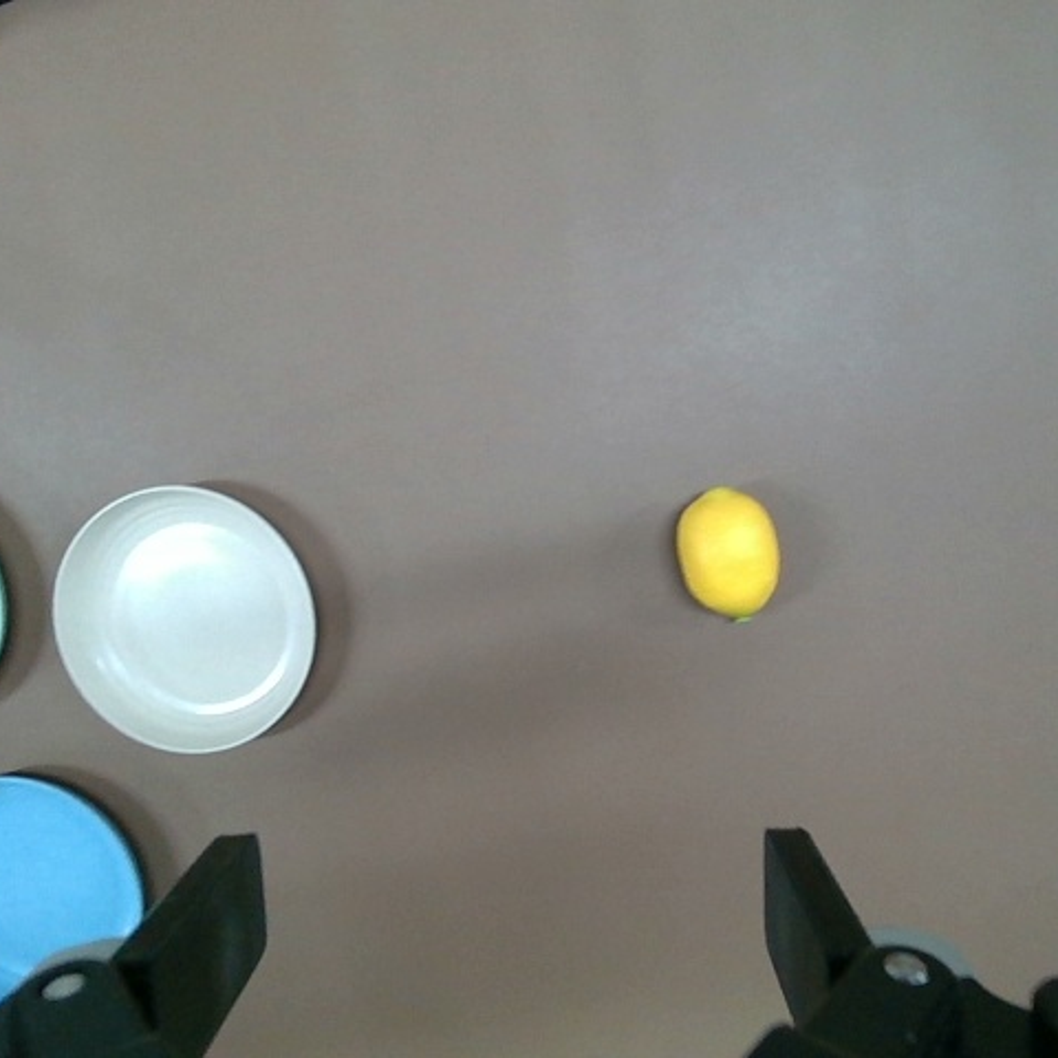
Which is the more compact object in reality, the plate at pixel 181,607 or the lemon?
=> The lemon.
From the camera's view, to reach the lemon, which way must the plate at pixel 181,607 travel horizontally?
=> Right.
